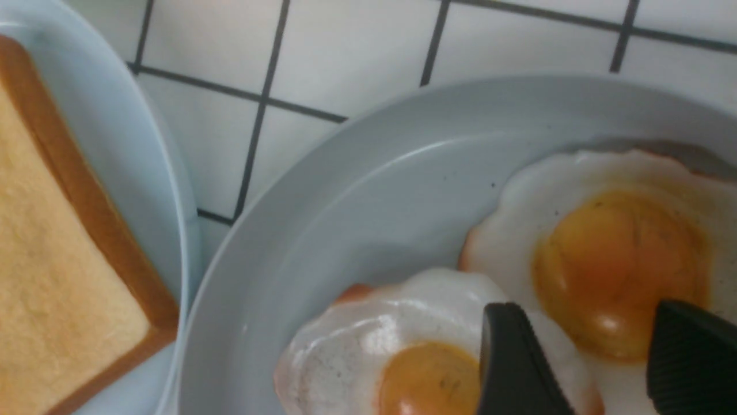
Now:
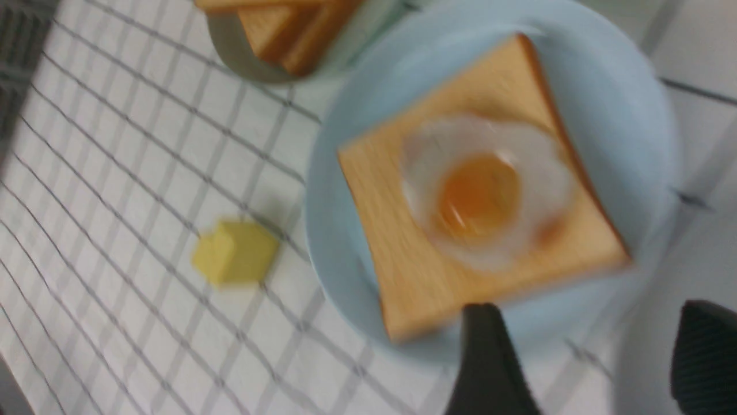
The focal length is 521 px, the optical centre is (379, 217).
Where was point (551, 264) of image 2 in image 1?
[70, 346]
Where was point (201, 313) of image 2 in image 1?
out of view
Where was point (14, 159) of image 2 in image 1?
out of view
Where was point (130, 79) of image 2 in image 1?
out of view
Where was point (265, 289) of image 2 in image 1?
out of view
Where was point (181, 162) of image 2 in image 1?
out of view
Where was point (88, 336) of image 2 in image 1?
out of view
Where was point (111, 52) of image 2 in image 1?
out of view
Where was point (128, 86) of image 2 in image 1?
out of view
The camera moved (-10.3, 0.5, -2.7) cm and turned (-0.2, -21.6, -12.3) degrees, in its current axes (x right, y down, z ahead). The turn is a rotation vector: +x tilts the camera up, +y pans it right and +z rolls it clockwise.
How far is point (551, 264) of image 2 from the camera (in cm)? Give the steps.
In image 1: (70, 346)
Lens distortion: small
With the camera's turn undone = (70, 346) rotated by (0.2, 21.6, 12.3) degrees = (278, 287)
Shift in x = 278 - 551 = -273 px
Pixels from centre = 278 - 379 = -101 px
Depth = (focal length * move right - pixels from centre * move ahead) / shift = (521 * (-10.3) - (-101) * (-2.7)) / (-273) = (-5366.3 - 272.7) / (-273) = -5639 / (-273) = 20.7 cm
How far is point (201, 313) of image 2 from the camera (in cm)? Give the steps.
In image 1: out of view, so can't triangulate
Depth by eye ≈ 38.2 cm
